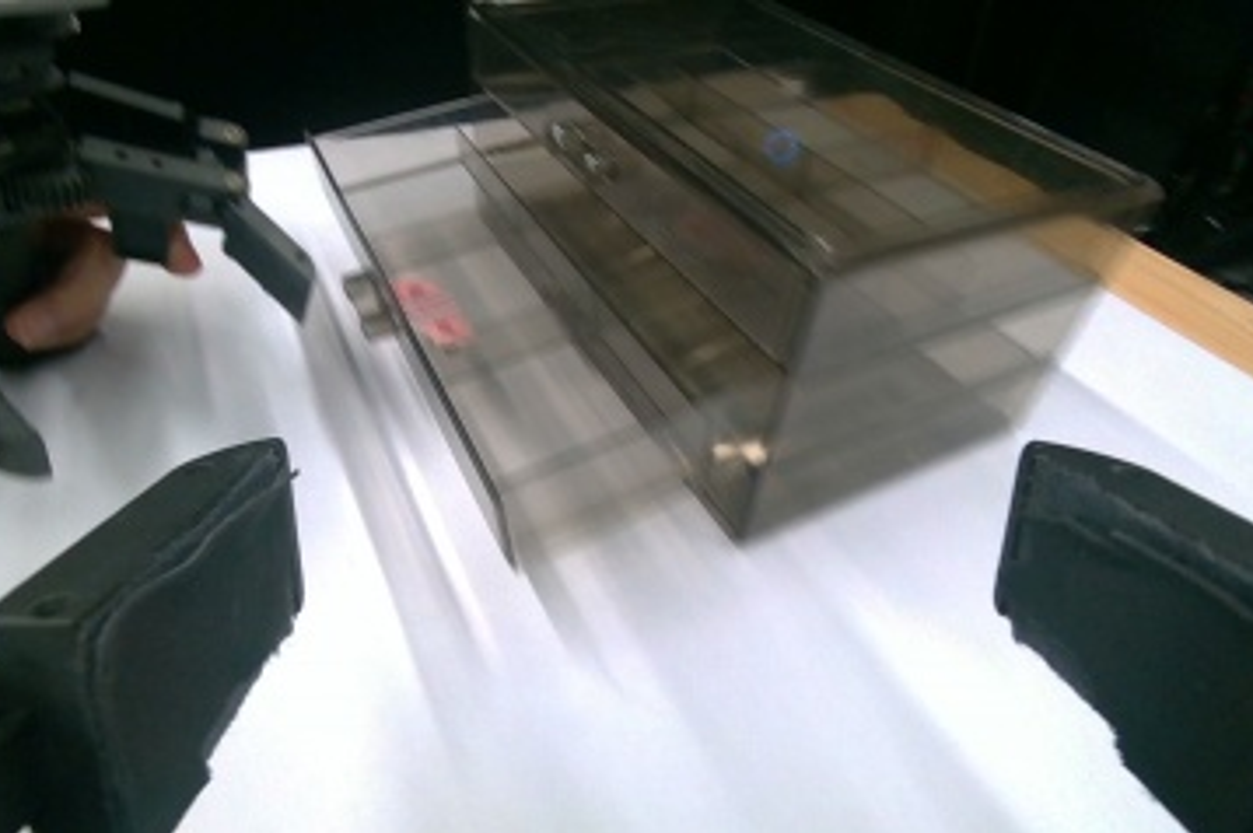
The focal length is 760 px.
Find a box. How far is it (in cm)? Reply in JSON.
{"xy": [733, 253], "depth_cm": 21.0}
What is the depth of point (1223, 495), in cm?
27.7
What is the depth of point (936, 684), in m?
0.219
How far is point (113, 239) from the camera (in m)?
0.257
